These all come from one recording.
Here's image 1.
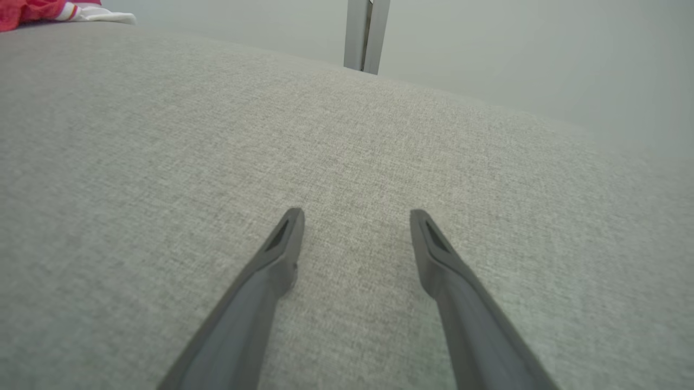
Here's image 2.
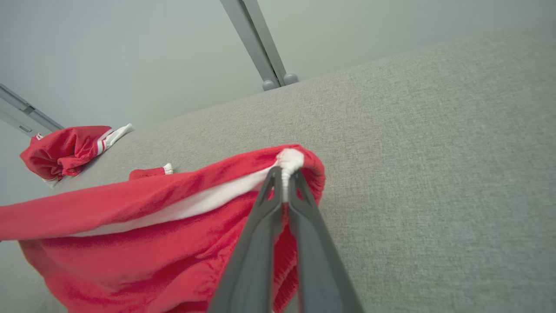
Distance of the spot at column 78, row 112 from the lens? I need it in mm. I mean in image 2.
Approximately 852 millimeters.

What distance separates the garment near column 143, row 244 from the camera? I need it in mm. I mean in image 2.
Approximately 143 millimeters.

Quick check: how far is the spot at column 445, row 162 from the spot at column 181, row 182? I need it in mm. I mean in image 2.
Close to 189 millimeters.

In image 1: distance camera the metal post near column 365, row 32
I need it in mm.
Roughly 531 millimeters from the viewpoint.

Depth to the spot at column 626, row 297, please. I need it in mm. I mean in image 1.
Looks like 101 millimeters.

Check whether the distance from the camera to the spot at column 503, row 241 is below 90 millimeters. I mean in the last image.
No

